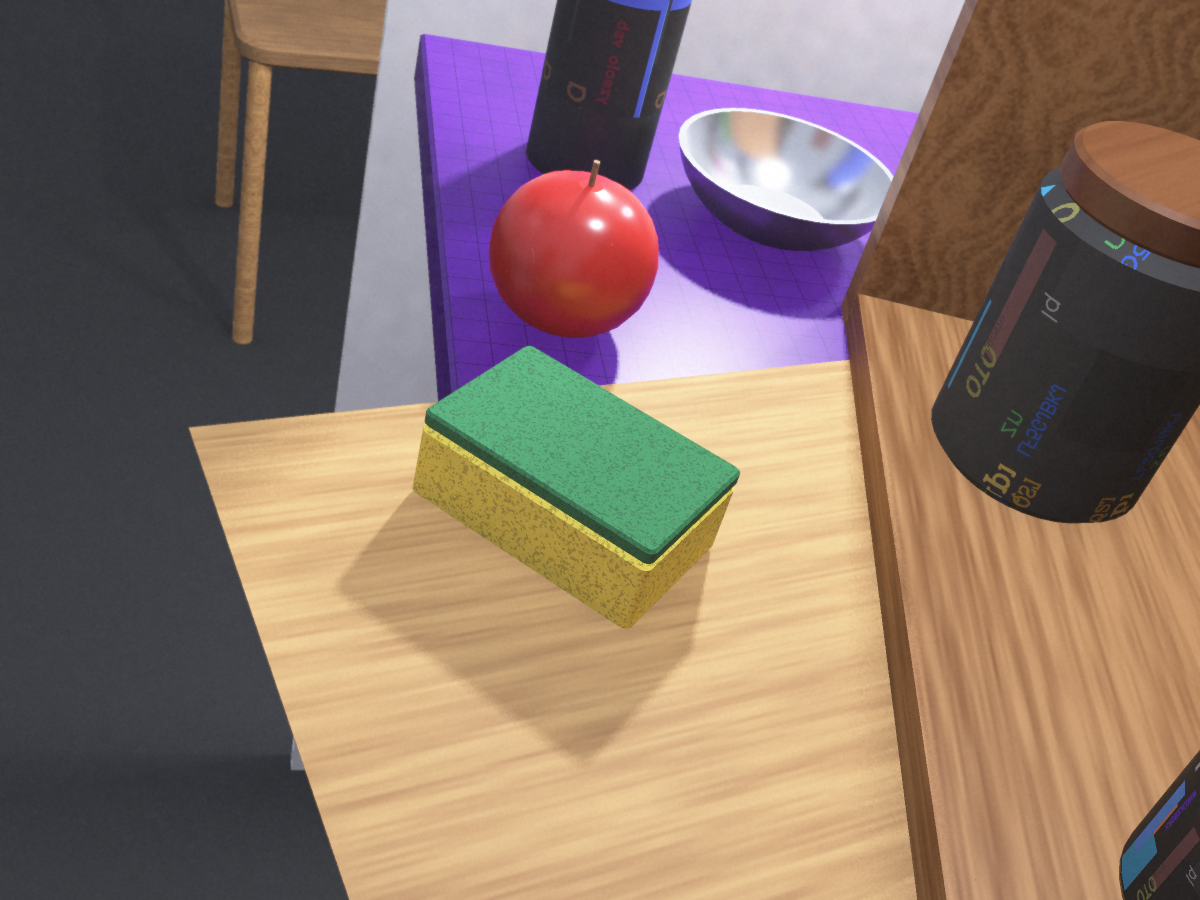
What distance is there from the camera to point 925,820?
1.195ft

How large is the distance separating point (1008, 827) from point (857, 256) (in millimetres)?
342

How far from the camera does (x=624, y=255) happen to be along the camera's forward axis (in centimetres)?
49.2

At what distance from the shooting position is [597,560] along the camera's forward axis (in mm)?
401

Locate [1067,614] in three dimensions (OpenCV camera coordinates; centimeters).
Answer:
(15.6, 5.5, 43.8)

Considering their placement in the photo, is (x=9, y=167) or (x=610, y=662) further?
(x=9, y=167)

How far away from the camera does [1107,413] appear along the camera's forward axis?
1.439 ft

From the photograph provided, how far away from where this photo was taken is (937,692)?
0.396m

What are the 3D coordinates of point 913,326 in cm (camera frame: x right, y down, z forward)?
(13.5, -5.3, 56.4)

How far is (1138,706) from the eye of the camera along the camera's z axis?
0.411 meters

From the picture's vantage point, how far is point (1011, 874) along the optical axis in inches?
13.75

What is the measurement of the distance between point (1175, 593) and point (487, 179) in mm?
347

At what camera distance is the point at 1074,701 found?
406 mm

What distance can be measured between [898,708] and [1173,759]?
0.271ft

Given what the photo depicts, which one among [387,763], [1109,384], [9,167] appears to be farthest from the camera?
[9,167]

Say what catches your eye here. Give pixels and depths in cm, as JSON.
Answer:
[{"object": "bowl", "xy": [782, 178], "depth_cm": 66.9}]

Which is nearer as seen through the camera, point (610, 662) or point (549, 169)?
point (610, 662)

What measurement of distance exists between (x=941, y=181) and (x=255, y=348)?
150.3 cm
